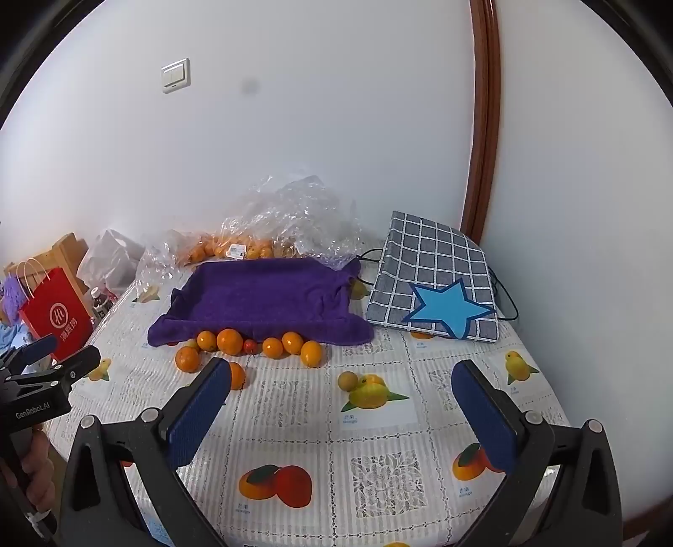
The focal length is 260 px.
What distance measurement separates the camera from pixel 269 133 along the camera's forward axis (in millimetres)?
554

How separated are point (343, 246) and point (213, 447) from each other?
43.6cm

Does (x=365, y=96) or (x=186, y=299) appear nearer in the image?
(x=186, y=299)

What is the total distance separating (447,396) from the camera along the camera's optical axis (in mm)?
310

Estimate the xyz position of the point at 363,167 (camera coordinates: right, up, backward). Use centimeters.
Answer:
(5.6, 30.9, -62.0)

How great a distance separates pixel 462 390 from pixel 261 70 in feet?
2.366

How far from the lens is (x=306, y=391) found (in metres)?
0.330

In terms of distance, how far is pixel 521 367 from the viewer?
1.087 feet

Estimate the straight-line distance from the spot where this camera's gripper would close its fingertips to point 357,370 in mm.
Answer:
244

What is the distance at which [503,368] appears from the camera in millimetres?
335

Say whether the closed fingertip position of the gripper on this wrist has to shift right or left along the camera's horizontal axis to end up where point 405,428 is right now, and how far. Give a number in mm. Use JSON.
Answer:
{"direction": "right", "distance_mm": 77}

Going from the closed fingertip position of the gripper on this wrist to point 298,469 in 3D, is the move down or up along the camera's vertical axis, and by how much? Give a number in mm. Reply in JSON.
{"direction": "down", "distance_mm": 170}

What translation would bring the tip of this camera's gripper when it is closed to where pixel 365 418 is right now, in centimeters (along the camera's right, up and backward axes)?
(2.8, -12.5, -16.0)

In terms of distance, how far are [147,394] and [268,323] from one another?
9.34 inches

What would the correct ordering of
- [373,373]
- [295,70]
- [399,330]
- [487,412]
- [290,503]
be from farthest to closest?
[295,70], [399,330], [373,373], [290,503], [487,412]

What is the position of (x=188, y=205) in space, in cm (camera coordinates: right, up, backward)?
(-45.2, 24.0, -64.5)

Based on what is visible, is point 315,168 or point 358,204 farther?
point 358,204

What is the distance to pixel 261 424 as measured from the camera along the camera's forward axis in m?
0.283

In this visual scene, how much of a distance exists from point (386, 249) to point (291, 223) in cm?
23.7

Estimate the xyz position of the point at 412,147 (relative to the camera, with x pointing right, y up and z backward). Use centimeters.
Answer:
(18.6, 36.1, -58.7)

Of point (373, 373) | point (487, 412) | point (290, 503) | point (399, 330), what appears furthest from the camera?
point (399, 330)

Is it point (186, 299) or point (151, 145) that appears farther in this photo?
point (151, 145)

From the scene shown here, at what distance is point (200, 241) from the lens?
2.072ft

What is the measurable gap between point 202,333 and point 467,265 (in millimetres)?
534

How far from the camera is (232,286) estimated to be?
0.523 m

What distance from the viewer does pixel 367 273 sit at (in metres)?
0.569

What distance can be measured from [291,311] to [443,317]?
0.266 meters
